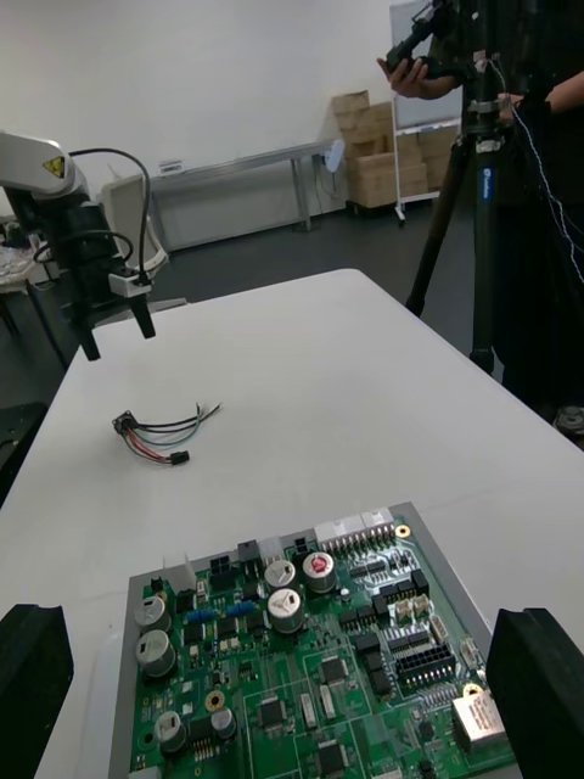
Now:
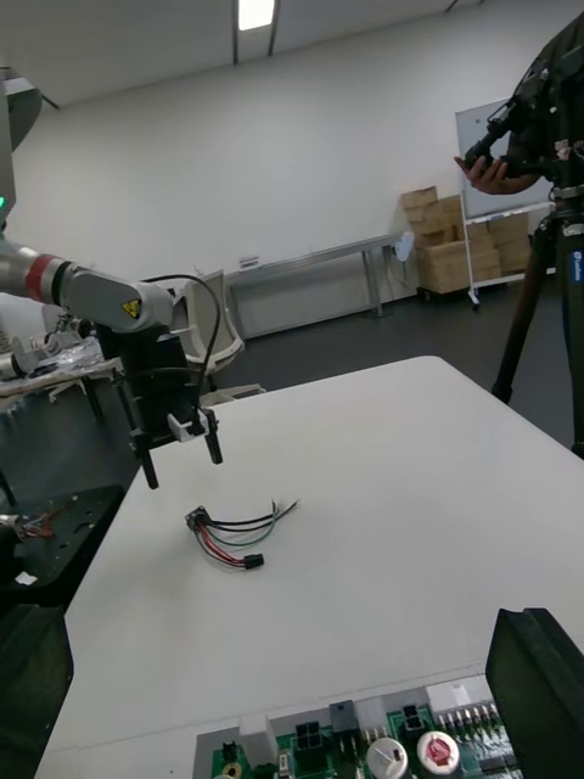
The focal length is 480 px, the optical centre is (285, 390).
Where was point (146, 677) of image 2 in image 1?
[83, 558]
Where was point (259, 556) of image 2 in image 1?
[185, 453]
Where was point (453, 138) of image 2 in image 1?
[387, 36]
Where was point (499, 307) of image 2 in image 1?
[423, 224]
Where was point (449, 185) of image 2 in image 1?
[381, 90]
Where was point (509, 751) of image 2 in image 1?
[371, 562]
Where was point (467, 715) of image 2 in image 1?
[344, 542]
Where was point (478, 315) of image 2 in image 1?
[403, 232]
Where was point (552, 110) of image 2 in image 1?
[474, 16]
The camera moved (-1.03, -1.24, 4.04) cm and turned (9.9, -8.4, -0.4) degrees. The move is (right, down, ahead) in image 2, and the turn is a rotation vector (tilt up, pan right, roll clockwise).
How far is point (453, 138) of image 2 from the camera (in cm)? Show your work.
In image 1: (387, 36)
Lens distortion: too large to triangulate
Estimated depth ≈ 469.4 cm
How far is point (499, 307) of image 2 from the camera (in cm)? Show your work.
In image 1: (423, 224)
Lens distortion: small
Corrected for the turn = (423, 224) rotated by (-9.9, 8.4, 0.4) degrees = (496, 307)
Disparity in x = 496 − 499 = -3 px, too small to triangulate
Estimated depth ≈ 437.7 cm
